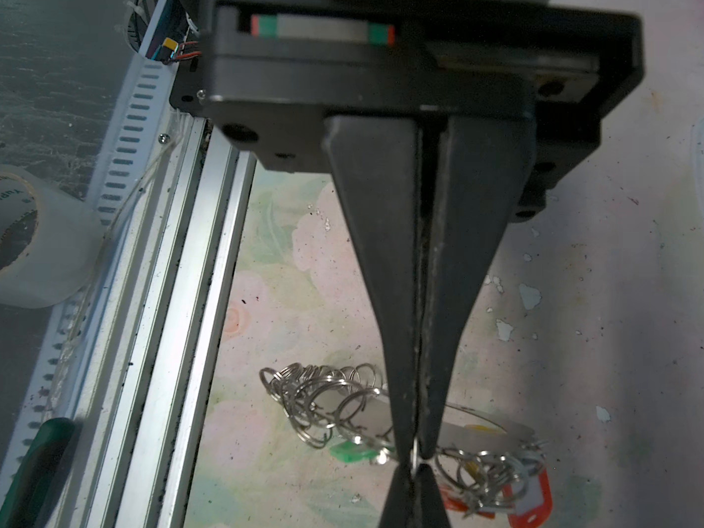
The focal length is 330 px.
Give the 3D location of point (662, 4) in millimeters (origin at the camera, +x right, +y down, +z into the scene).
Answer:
(328, -258, 324)

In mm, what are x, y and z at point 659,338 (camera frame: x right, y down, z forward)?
(249, 56, 232)

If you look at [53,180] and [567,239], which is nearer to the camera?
[567,239]

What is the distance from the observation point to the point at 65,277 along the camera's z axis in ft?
0.985

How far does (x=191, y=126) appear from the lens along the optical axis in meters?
0.350

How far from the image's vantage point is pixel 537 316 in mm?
252

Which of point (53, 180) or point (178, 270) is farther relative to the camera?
point (53, 180)

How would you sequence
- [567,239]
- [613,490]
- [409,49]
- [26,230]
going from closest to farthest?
[409,49] < [613,490] < [567,239] < [26,230]

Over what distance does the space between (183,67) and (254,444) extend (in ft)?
1.073

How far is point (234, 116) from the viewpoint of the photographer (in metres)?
0.080

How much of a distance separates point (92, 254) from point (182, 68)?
0.590 feet

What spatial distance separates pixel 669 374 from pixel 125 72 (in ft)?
1.796

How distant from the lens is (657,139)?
28.1 cm

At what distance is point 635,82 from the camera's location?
0.227 ft

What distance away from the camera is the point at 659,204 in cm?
26.3

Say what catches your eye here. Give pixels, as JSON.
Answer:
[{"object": "stiff hoop", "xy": [460, 431]}]

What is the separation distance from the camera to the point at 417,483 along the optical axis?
8.0 cm

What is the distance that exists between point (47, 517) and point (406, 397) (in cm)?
32.3
